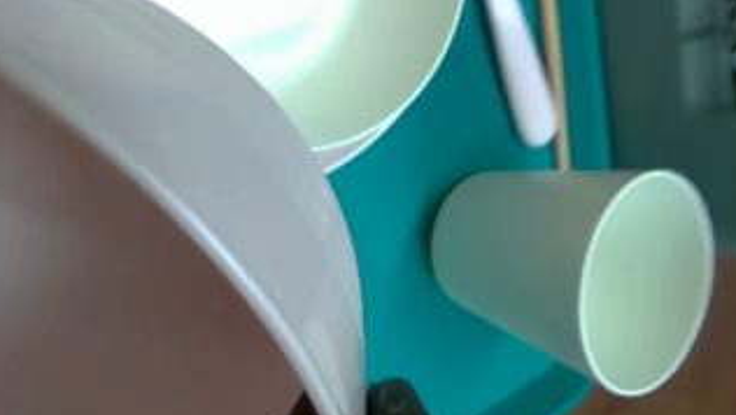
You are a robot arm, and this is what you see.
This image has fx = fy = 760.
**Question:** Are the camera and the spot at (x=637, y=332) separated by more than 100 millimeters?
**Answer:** Yes.

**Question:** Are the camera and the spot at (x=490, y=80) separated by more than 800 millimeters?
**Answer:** No.

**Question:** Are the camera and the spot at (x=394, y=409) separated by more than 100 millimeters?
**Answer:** No.

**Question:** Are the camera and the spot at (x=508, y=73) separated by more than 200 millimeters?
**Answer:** Yes.

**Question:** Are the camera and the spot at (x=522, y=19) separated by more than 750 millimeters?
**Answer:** No.

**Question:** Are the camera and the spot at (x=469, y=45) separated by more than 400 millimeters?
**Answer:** No.

